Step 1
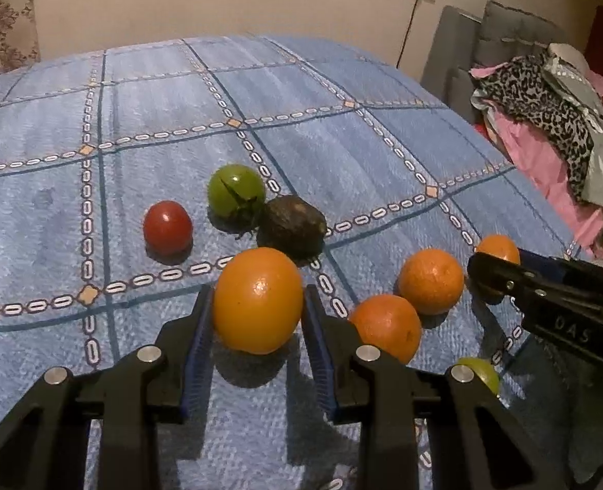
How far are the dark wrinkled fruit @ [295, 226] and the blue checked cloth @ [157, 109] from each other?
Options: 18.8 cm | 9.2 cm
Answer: 18.8 cm
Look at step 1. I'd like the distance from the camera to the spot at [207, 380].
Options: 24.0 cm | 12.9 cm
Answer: 12.9 cm
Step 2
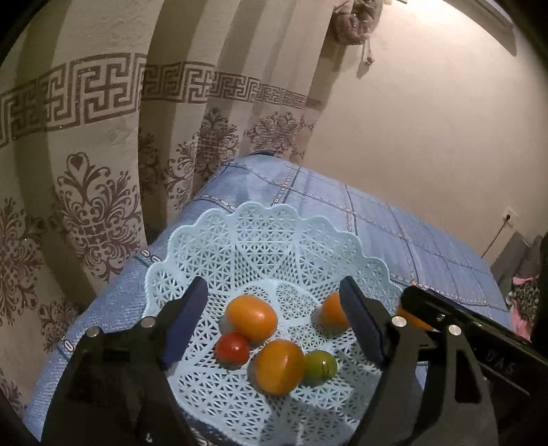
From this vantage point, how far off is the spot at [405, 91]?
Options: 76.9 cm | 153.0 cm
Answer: 76.9 cm
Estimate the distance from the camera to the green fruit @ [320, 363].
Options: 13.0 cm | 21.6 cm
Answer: 13.0 cm
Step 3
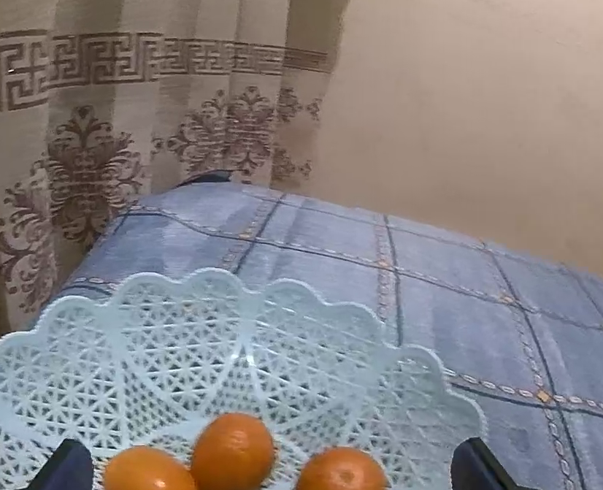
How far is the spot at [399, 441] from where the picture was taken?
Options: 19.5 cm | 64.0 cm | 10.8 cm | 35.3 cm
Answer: 19.5 cm
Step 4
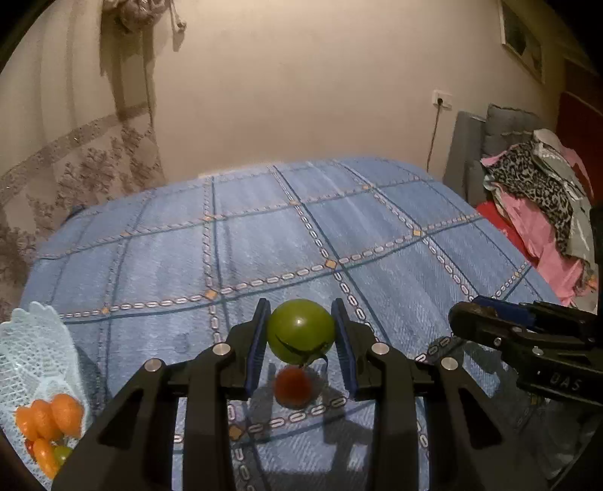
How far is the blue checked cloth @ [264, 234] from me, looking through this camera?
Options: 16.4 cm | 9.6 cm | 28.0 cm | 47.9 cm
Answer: 28.0 cm
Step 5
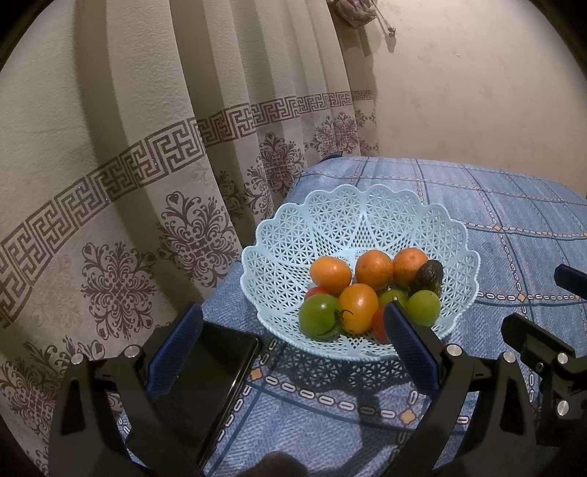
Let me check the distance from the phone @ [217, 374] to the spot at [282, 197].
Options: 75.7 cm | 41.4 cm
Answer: 41.4 cm
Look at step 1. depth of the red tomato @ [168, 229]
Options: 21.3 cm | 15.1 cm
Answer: 15.1 cm
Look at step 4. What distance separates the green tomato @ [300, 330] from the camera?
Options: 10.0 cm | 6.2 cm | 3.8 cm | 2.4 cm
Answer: 10.0 cm
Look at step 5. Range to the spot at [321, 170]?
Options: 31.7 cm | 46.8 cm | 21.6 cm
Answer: 46.8 cm
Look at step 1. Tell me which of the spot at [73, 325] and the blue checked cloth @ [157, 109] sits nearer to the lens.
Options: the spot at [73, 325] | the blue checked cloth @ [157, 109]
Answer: the spot at [73, 325]
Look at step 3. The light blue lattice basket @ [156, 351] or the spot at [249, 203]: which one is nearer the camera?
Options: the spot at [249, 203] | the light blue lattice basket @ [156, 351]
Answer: the light blue lattice basket @ [156, 351]
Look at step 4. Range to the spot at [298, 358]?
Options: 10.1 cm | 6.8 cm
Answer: 10.1 cm
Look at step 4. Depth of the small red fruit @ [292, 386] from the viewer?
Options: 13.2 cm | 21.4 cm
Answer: 13.2 cm
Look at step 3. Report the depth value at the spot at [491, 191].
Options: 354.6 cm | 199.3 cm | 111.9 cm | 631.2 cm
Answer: 111.9 cm
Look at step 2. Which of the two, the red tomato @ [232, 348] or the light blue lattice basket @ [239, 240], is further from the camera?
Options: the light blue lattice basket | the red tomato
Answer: the light blue lattice basket
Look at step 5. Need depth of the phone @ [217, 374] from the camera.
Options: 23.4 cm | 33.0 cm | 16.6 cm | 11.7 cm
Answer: 16.6 cm
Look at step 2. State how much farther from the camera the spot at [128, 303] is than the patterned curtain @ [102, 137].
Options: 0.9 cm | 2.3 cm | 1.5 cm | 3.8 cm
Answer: 3.8 cm
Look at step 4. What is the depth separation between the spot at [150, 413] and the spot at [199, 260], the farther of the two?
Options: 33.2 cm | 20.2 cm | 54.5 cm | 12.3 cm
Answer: 20.2 cm
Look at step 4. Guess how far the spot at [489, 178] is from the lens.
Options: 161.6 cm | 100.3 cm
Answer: 100.3 cm
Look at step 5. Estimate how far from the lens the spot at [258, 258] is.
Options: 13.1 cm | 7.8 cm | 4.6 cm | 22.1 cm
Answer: 22.1 cm
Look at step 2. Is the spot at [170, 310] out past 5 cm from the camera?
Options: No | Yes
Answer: Yes
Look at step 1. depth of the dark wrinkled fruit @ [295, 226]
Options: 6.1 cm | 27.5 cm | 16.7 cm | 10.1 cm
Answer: 16.7 cm
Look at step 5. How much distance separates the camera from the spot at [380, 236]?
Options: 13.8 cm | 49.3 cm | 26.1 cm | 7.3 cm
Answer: 26.1 cm
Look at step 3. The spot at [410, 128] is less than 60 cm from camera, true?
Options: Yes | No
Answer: No
